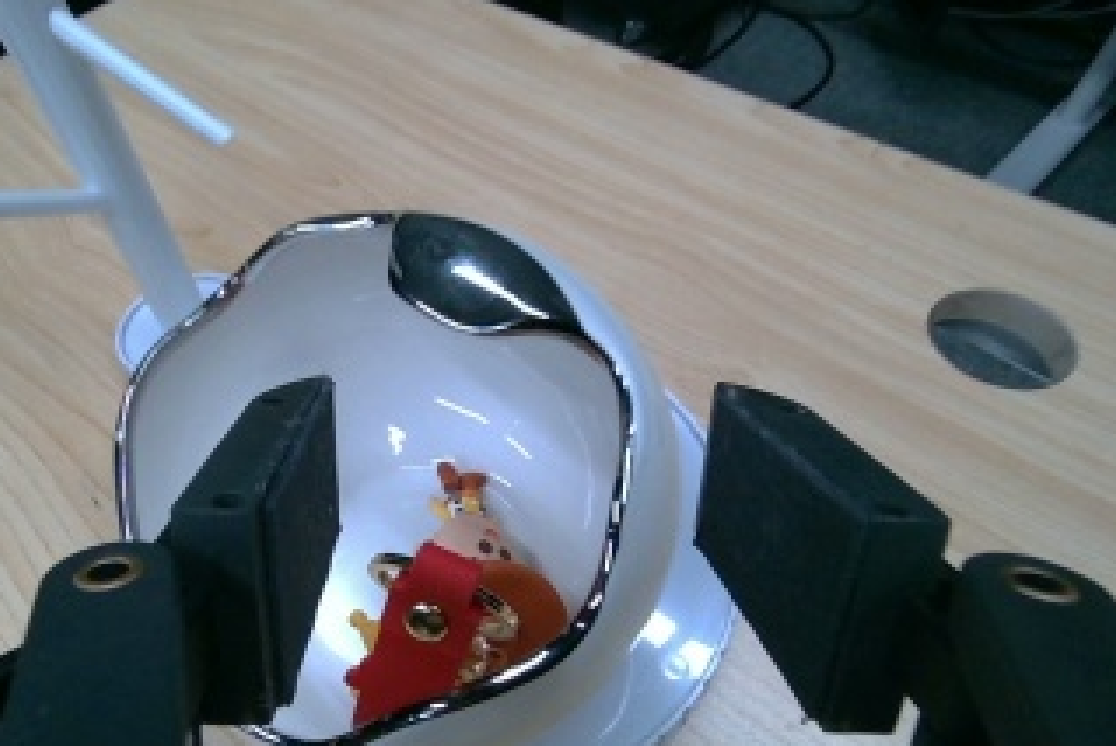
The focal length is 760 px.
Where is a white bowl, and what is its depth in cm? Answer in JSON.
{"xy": [537, 404], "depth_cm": 21.1}
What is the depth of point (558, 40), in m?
0.42
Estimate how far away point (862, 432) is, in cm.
26.3
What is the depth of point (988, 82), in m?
1.34
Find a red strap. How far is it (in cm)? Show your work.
Pixel: (404, 674)
Opposite edges: (384, 625), (462, 664)
Span in the image = √((462 − 384)² + (664 − 625)²) = 87 px
Real span ≈ 1.5 cm
Distance = focal length × real span ÷ span in the image = 760 × 1.5 ÷ 87 = 13.1 cm
